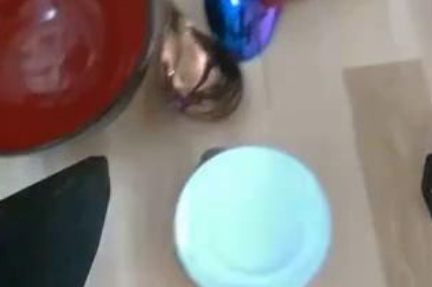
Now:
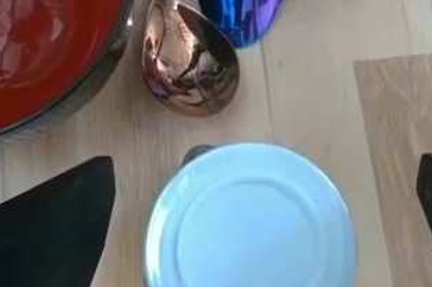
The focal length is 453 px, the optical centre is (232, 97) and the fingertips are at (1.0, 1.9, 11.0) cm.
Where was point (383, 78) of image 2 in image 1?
[369, 83]
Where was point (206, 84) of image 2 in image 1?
[216, 95]
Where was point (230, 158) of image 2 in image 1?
[237, 160]
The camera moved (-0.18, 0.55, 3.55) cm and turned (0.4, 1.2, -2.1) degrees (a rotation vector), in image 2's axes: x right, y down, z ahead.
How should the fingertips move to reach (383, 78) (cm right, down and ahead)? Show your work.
In image 1: (369, 83)
Lens distortion: small
Without the rotation = (369, 83) rotated by (-0.4, -1.2, 2.1) degrees = (359, 91)
Shift in x = 359 − 383 = -24 px
Pixels from centre = 359 − 232 = 127 px
Depth = (focal length × move right − pixels from centre × move ahead) ÷ shift = (453 × (-0.18) − 127 × 3.55) ÷ (-24) = (-81.54 − 450.85) ÷ (-24) = -532.39 ÷ (-24) = 22.2 cm
Right of the camera = (x − centre x) × depth ÷ focal length = (383 − 232) × 22.2 ÷ 453 = 7.4 cm
Down from the camera = (y − centre y) × depth ÷ focal length = (78 − 97) × 22.2 ÷ 453 = -0.9 cm
From the fingertips = (right, down, depth) − fingertips = (7.4, -0.9, 22.2) − (1.0, 1.9, 11.0) = (6.4, -2.8, 11.2) cm
Between the fingers? no
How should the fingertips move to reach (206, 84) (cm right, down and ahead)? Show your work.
In image 1: (216, 95)
Lens distortion: small
Without the rotation = (216, 95) rotated by (-0.4, -1.2, 2.1) degrees = (207, 97)
Shift in y = 97 − 84 = 13 px
Pixels from centre = 97 − 97 = 0 px
Depth = (focal length × move down − pixels from centre × move ahead) ÷ shift = (453 × 0.55 − 0 × 3.55) ÷ 13 = (249.15 − 0) ÷ 13 = 249.15 ÷ 13 = 19.2 cm
Right of the camera = (x − centre x) × depth ÷ focal length = (206 − 232) × 19.2 ÷ 453 = -1.1 cm
Down from the camera = (y − centre y) × depth ÷ focal length = (84 − 97) × 19.2 ÷ 453 = -0.6 cm
From the fingertips = (right, down, depth) − fingertips = (-1.1, -0.6, 19.2) − (1.0, 1.9, 11.0) = (-2.1, -2.5, 8.2) cm
Between the fingers? no
